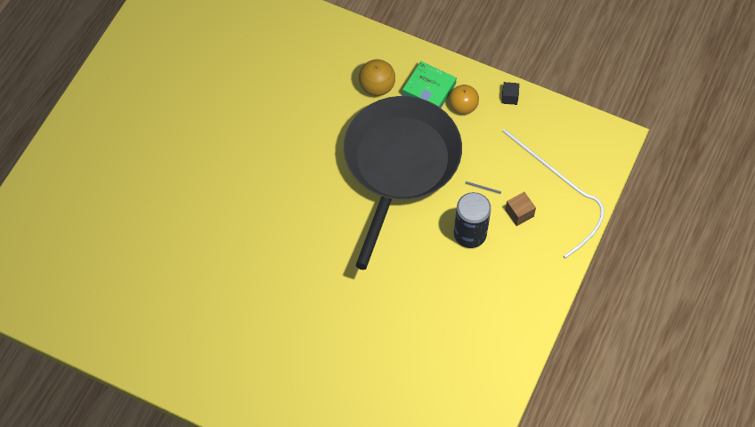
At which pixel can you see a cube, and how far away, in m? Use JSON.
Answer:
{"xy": [510, 93], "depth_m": 2.782}

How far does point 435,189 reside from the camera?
105.46 inches

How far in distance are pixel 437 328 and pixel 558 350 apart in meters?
0.734

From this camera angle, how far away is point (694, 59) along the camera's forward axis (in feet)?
11.828

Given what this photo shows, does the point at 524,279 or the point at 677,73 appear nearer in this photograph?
the point at 524,279

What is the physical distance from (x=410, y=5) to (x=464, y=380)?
1.444 meters

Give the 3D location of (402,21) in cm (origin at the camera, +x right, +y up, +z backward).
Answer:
(6.9, 52.2, -365.9)

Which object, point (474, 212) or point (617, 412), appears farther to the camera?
point (617, 412)

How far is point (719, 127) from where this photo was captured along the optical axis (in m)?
3.512

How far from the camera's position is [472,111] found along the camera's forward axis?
109.37 inches

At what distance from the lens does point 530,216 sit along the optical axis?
8.794 feet

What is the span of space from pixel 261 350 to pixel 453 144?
577 millimetres

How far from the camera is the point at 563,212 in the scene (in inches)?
106.25

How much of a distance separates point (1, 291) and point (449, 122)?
0.950 meters

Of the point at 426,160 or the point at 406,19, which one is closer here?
the point at 426,160

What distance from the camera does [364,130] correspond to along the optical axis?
277.0 cm

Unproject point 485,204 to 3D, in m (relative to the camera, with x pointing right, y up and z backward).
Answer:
(0.207, 0.018, -2.570)

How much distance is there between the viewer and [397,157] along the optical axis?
275.0cm
